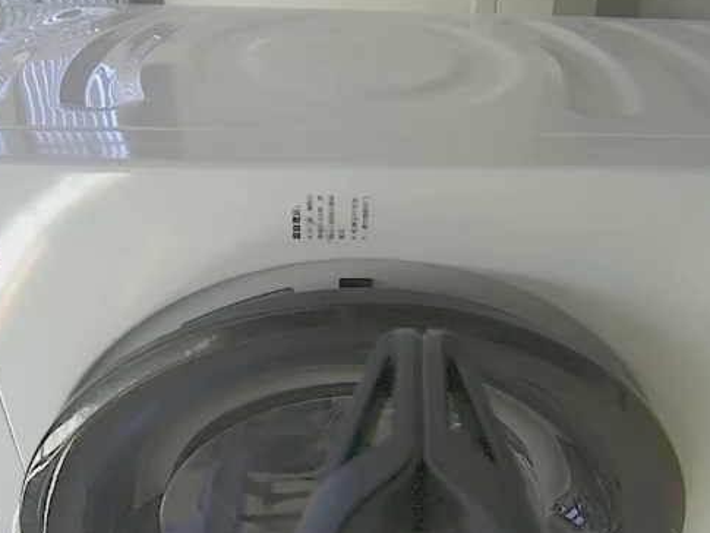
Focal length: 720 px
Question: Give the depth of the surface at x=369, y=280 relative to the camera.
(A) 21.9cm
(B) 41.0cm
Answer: B

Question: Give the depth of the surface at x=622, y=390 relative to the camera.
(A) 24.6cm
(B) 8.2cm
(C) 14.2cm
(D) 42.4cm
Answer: D

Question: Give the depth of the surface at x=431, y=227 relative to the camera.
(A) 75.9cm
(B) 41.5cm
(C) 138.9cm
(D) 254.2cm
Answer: B

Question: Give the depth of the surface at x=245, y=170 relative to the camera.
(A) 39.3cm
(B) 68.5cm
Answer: A

